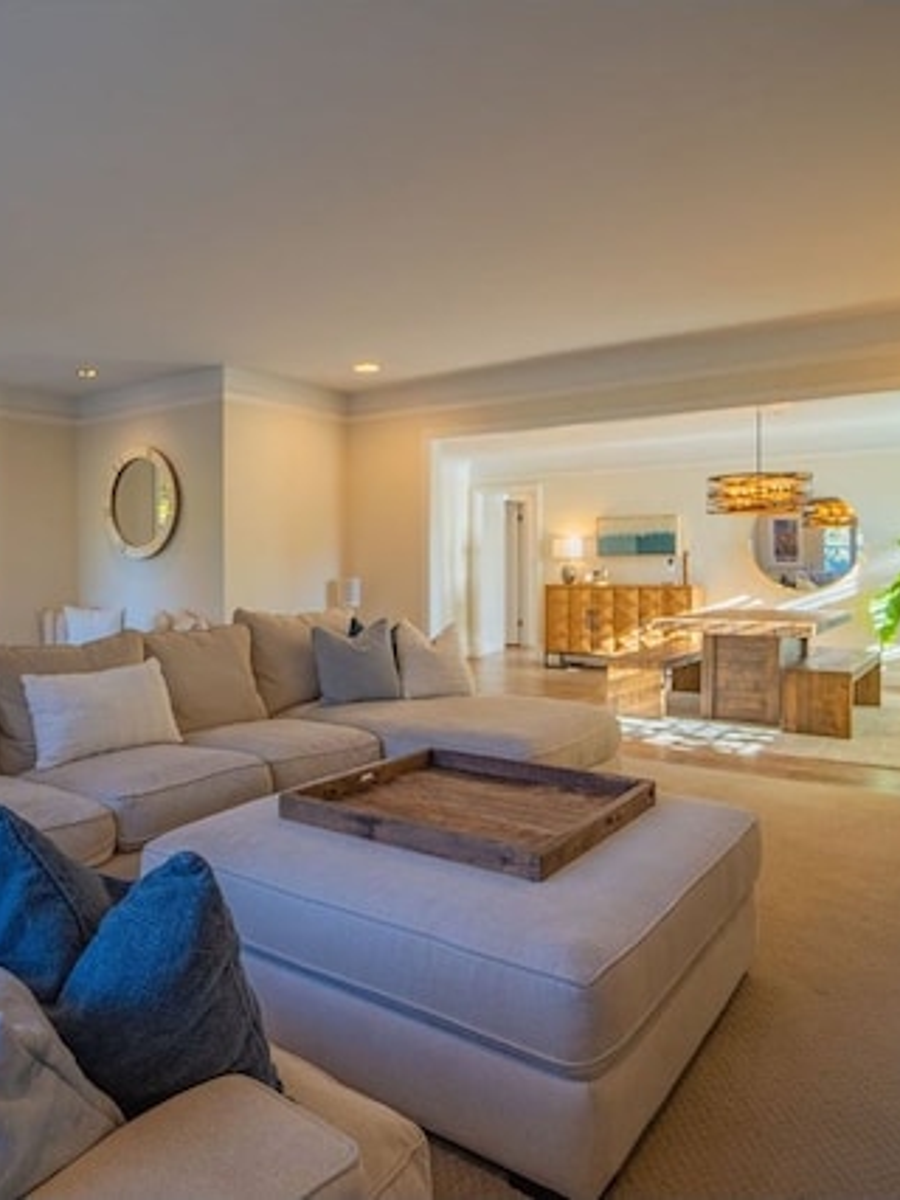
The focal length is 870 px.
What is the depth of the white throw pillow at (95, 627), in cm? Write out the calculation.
Endpoints: (61, 625), (122, 625)
Physical span: about 38.4 cm
Span in the image = 122 - 61 = 61 px
Distance = focal length * physical span / span in the image = 870 * 38.4 / 61 = 547.7 cm
